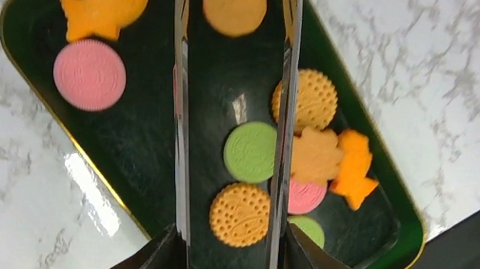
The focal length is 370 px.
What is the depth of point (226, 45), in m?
0.260
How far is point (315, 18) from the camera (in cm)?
25.4
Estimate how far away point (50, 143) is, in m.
0.254
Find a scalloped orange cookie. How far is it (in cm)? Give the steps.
Pixel: (316, 152)
Opposite edges: (313, 181), (320, 131)
Size in the image = sqrt((320 - 313)**2 + (181 - 131)**2) = 50 px
Real size ~ 3.6 cm
Depth = focal length * real size / size in the image = 370 * 3.6 / 50 = 26.6 cm
